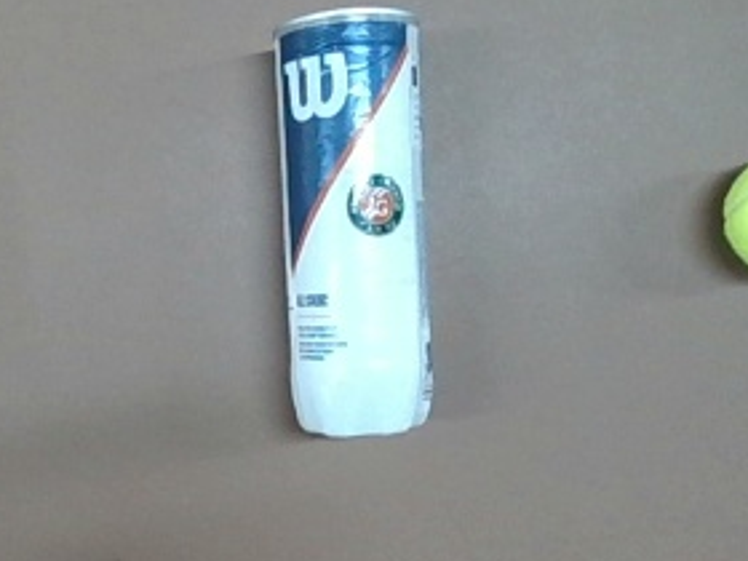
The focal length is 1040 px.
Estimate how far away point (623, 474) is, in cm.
59.5
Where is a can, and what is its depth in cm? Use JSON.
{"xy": [345, 60], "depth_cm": 50.8}
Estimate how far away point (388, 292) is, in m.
0.520
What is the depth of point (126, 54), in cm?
56.6
